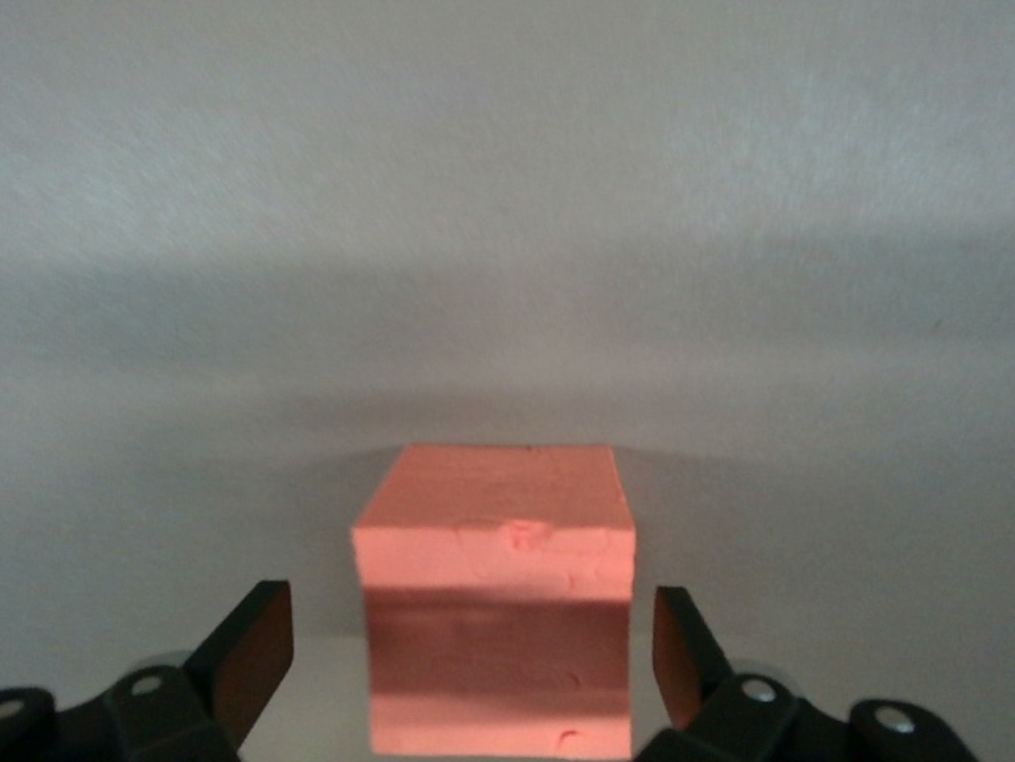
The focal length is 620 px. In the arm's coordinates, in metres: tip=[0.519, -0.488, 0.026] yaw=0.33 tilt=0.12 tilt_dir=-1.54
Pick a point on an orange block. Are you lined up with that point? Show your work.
Orange block: at (495, 551)
Where the gripper would land: (473, 620)
Offset right in the picture ≈ 0.009 m
Offset up in the picture ≈ 0.035 m
Picture right, in the arm's axes = (cos(yaw), sin(yaw)) = (cos(0.33), sin(0.33)) = (0.946, 0.324)
Picture up, in the arm's axes = (-sin(yaw), cos(yaw)) = (-0.324, 0.946)
Move = offset right × picture right + offset up × picture up = 0.009 × (0.946, 0.324) + 0.035 × (-0.324, 0.946) = (-0.003, 0.036) m
Target = tip + move = (0.519, -0.488) + (-0.003, 0.036) = (0.516, -0.452) m
Length of the move = √((-0.003)² + 0.036²) = 0.036 m
Lined up (within 0.02 m)? 0.036 ≥ 0.02, so no
